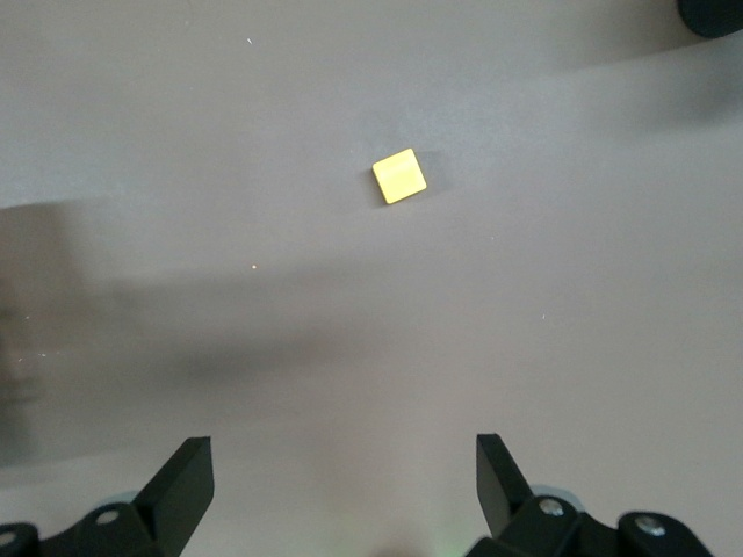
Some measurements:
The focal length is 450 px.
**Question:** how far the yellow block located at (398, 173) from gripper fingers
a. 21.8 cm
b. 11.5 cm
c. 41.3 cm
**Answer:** c. 41.3 cm

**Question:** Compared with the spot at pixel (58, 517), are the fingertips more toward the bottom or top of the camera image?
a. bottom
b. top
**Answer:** b. top

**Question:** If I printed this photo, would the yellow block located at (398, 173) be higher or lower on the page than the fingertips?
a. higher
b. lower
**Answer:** a. higher

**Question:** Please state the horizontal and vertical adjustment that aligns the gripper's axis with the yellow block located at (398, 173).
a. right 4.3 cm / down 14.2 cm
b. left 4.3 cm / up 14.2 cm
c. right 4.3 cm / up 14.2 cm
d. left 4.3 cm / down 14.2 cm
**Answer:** c. right 4.3 cm / up 14.2 cm

